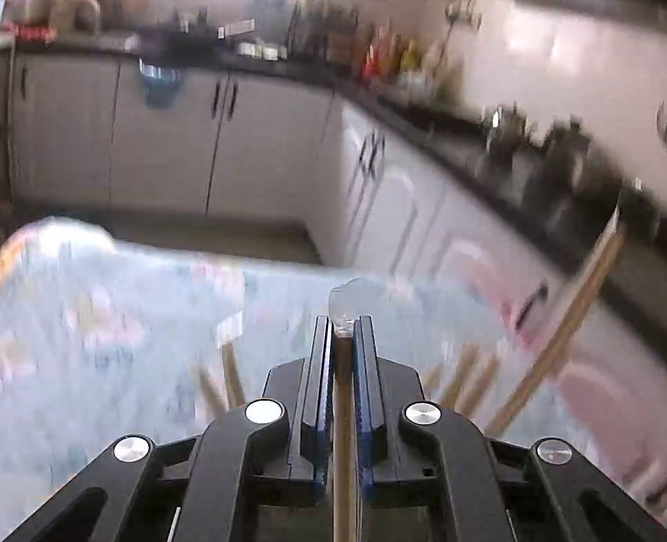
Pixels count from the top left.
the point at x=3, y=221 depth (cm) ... 107
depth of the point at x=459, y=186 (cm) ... 88
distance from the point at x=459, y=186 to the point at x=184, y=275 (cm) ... 61
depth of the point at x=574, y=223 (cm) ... 71
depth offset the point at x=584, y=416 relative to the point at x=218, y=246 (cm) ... -107
